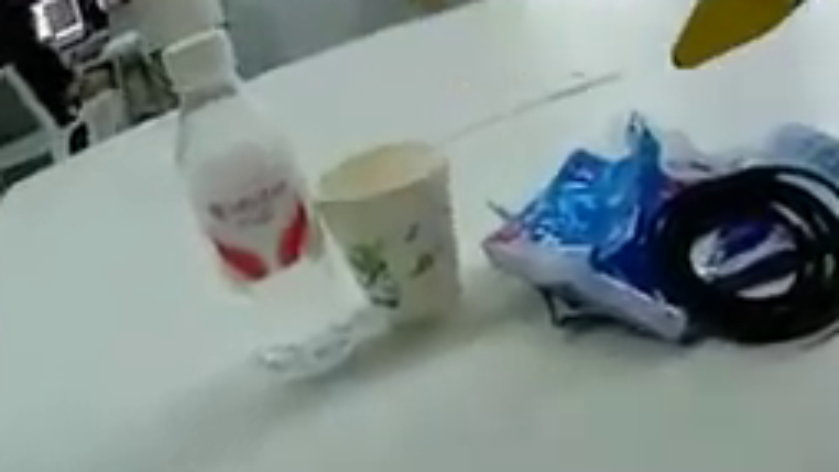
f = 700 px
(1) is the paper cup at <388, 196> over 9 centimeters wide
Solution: Nope
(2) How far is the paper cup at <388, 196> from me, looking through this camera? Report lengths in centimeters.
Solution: The paper cup at <388, 196> sits about 32.4 centimeters away.
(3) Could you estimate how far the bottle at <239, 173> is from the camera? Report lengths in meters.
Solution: Maybe 0.291 meters.
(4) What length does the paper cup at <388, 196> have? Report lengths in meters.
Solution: Maybe 0.097 meters.
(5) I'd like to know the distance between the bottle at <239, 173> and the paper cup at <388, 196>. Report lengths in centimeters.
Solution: Somewhere around 7.1 centimeters.
